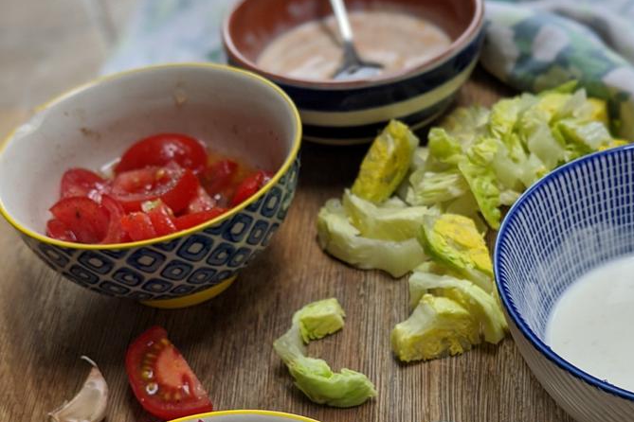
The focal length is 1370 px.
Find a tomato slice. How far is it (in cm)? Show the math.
Location: (164, 378)
Edges: (135, 339), (190, 413)
Apparent span = √((190 − 135)² + (413 − 339)²) = 92 px
Actual span ≈ 3.3 cm
Depth = focal length × actual span / apparent span = 1370 × 3.3 / 92 = 49.1 cm
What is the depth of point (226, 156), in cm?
54.1
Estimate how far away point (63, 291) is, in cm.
52.5
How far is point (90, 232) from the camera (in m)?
0.491
